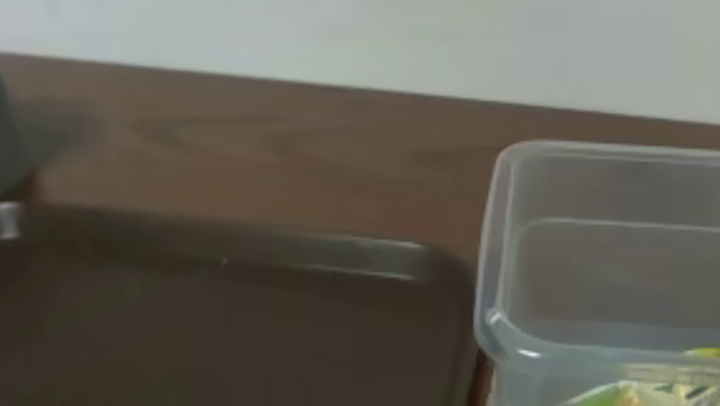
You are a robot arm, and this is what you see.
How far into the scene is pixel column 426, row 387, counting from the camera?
roughly 35.1 cm
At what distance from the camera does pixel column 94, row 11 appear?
roughly 70.5 cm
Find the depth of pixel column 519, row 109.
roughly 60.8 cm
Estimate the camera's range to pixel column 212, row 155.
roughly 56.4 cm
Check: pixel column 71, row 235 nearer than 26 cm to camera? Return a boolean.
false
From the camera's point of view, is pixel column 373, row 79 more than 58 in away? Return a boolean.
false
